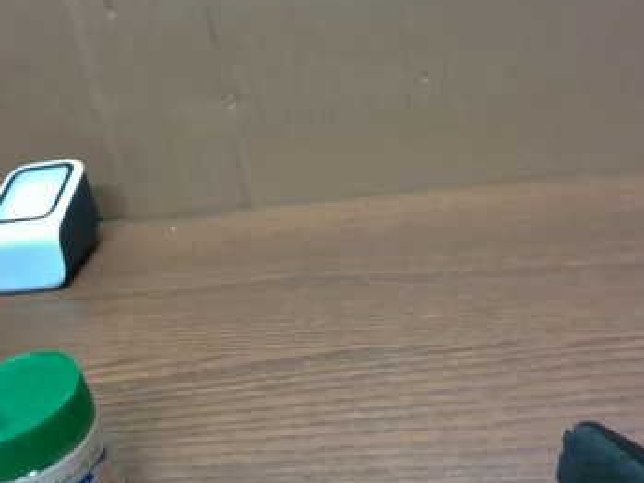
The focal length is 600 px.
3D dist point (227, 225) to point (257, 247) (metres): 0.068
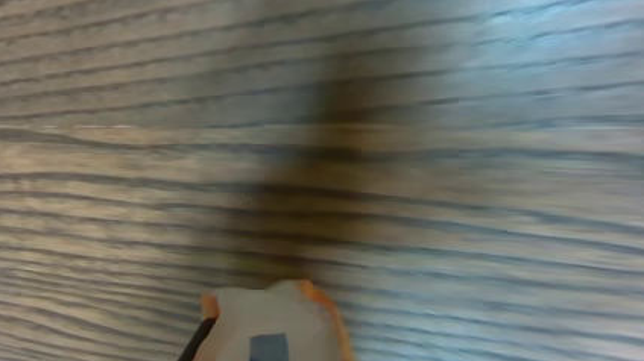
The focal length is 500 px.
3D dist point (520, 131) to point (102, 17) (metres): 0.103
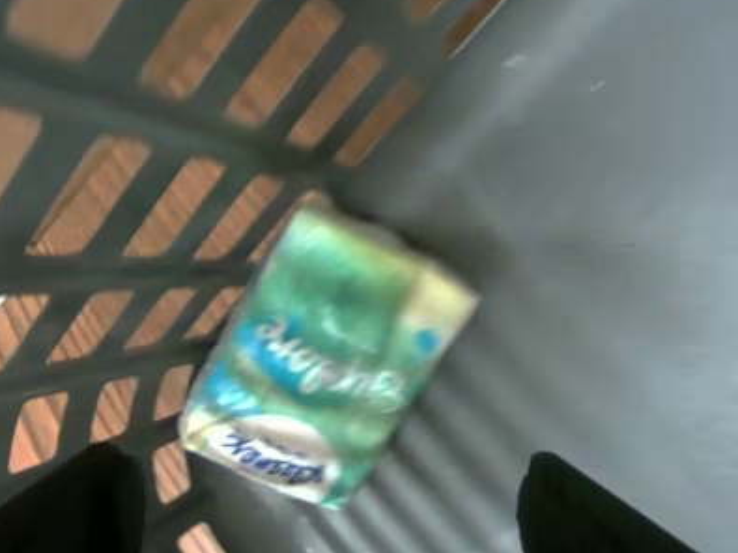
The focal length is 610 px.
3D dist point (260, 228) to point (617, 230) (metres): 0.091
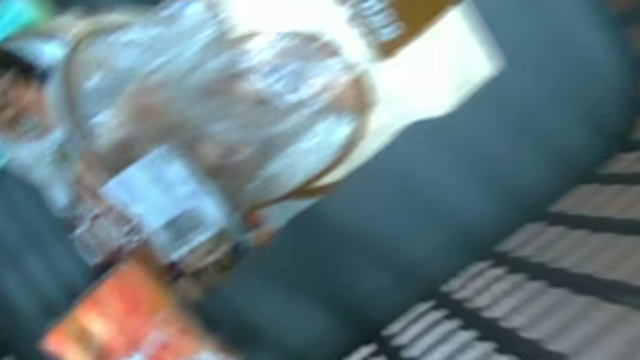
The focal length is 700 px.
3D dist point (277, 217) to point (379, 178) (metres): 0.058
